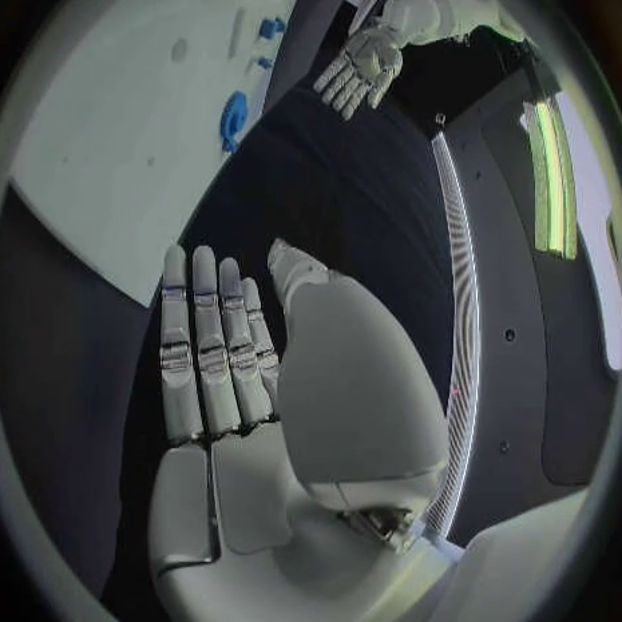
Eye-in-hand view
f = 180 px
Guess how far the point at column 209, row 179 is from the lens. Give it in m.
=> It's 0.25m away.
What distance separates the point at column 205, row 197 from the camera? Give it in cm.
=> 27cm from the camera.
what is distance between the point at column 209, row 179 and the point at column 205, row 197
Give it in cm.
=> Approximately 3cm.
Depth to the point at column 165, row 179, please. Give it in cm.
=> Close to 14cm.
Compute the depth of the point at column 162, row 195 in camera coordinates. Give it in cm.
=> The camera is 15cm from the point at column 162, row 195.
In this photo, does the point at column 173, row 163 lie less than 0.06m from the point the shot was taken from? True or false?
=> false
